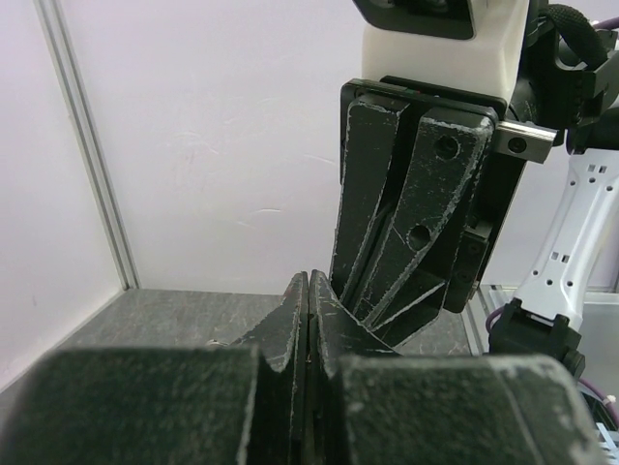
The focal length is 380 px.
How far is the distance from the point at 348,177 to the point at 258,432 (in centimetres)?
11.4

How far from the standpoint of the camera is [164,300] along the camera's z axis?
30.91 inches

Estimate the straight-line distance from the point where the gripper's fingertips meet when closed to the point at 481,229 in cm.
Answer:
7.7

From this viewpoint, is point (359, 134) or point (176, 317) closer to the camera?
point (359, 134)

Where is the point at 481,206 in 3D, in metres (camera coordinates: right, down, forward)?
(0.071, -0.012, 0.162)

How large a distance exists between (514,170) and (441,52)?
0.05m

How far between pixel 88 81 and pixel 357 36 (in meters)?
0.52

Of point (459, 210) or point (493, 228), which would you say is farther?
point (493, 228)

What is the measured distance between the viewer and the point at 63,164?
718 millimetres

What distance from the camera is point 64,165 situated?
718 millimetres

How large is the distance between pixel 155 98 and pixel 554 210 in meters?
0.77

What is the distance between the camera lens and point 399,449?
0.094 ft

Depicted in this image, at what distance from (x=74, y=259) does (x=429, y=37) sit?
81.5 centimetres

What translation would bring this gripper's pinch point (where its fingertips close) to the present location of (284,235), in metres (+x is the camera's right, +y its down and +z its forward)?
(-0.060, -0.015, 0.626)

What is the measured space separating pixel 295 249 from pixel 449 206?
659mm

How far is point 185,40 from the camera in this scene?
2.181 feet

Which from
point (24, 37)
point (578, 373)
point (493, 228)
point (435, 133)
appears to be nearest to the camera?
point (435, 133)

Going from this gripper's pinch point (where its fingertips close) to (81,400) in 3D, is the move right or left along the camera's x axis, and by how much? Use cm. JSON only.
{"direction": "left", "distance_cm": 1.8}

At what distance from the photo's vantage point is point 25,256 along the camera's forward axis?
64.7 cm

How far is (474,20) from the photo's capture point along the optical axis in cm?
11.7

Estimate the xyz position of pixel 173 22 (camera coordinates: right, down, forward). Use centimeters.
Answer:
(-24.7, -36.9, 65.6)

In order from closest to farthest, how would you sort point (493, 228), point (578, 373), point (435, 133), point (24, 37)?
point (435, 133)
point (493, 228)
point (578, 373)
point (24, 37)

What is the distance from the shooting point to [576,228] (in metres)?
0.40

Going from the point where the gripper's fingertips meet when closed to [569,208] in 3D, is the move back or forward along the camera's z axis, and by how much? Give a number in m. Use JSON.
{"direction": "forward", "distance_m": 0.261}

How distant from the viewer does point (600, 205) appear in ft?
1.29

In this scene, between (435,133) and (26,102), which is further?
(26,102)

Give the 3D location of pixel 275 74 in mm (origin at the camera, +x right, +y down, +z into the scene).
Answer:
(-70, -278, 659)
